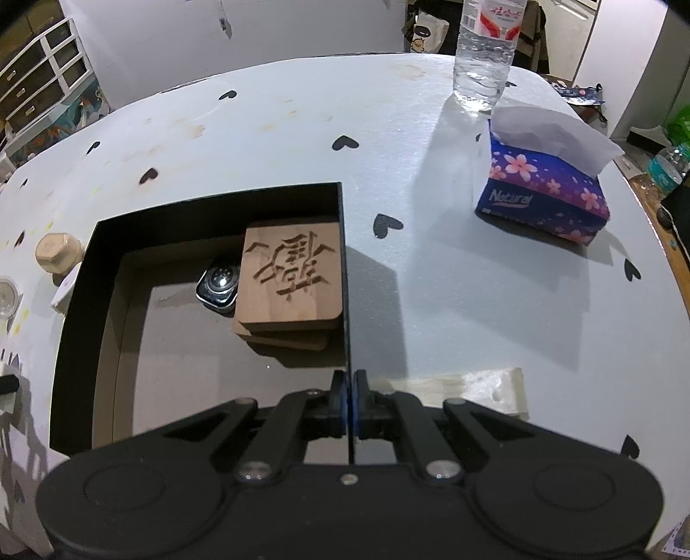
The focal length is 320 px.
Input: What's the depth of the purple tissue pack near column 548, row 194 in this frame (centimetres)? Digits only.
Output: 20.6
Input: Is it more than 10 cm from the camera to the white table near column 268, row 129?
Output: yes
Input: please estimate depth for the black open-topped box near column 78, row 328
[centimetres] Digits only.
Output: 16.7
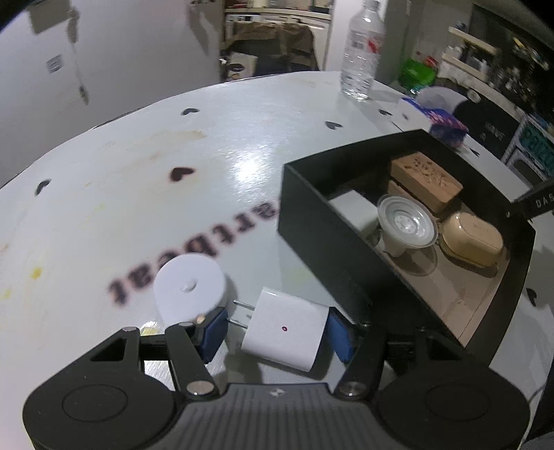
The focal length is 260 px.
Input: What's the depth of the point at column 348, row 210 in this frame (centimetres)? Digits only.
Output: 19.7
Input: Is it more than 56 cm from the camera to the pale heart-printed tabletop near column 138, row 193?
Output: no
Input: please estimate depth for the flat white round disc near column 191, row 287
[centimetres] Digits only.
Output: 15.9
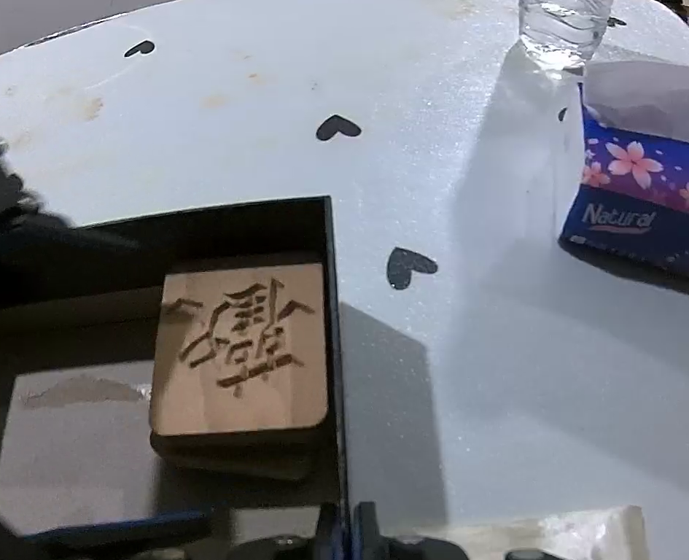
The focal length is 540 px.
Input: What's the depth of the point at column 644, row 26 in this frame (centimetres)? Digits only.
Output: 42.7
Input: Is it more than 24 cm from the camera to the point at column 536, row 36?
Output: yes
Input: please estimate depth for the point at column 28, row 313
[centimetres] Digits only.
Output: 23.8
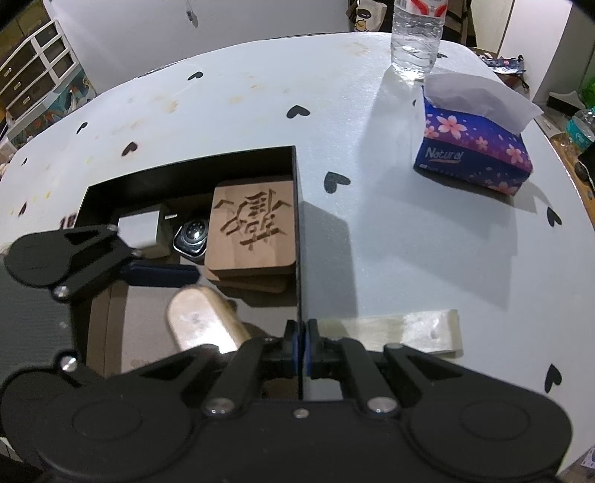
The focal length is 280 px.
Input: What's the depth of the blue flowered tissue box near column 476, row 149 in this frame (centimetres)? Digits only.
Output: 19.3
Input: Is it more than 40 cm from the camera to the point at column 367, row 142?
Output: no
Input: please estimate depth for the white charger block near column 140, row 230
[centimetres] Digits only.
Output: 21.3
